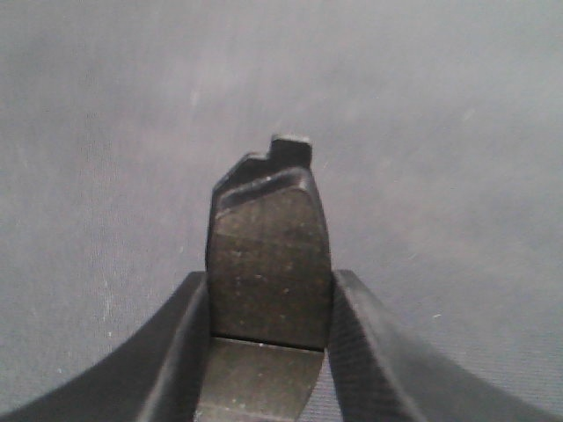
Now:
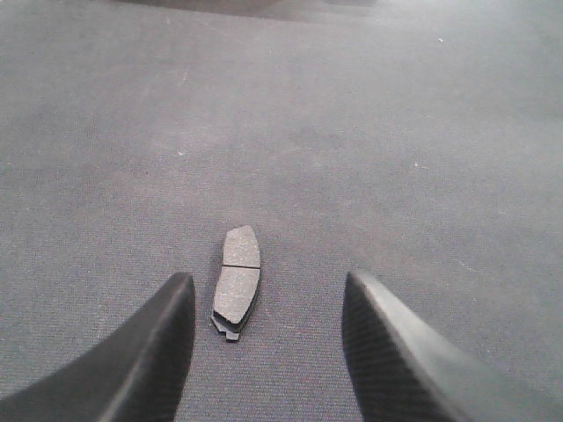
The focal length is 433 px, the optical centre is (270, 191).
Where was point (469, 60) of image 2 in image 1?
out of view
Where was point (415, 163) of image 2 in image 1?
[469, 112]
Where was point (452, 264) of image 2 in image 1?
[504, 242]
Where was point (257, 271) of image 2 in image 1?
hidden
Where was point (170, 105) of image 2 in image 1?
[183, 32]
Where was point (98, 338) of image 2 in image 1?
[104, 321]
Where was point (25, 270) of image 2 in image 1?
[24, 238]
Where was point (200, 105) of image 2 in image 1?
[218, 33]
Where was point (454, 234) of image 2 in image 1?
[509, 204]
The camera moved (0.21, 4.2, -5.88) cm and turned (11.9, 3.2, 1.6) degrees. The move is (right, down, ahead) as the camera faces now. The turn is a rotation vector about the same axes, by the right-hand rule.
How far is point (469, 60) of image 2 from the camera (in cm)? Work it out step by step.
In image 1: out of view, so can't triangulate
Depth by eye ≈ 76.3 cm
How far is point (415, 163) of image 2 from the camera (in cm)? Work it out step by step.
In image 1: (469, 112)
Lens distortion: small
Corrected for the turn = (469, 112) rotated by (-11.9, -3.2, -1.6) degrees = (436, 199)
Disparity in y = 199 - 163 = 36 px
Pixels from centre = 199 - 191 = 8 px
Depth = (focal length * move down - pixels from centre * move ahead) / disparity = (433 * 4.2 - 8 * (-5.88)) / 36 = (1818.6 - (-47.04)) / 36 = 1865.64 / 36 = 51.8 cm
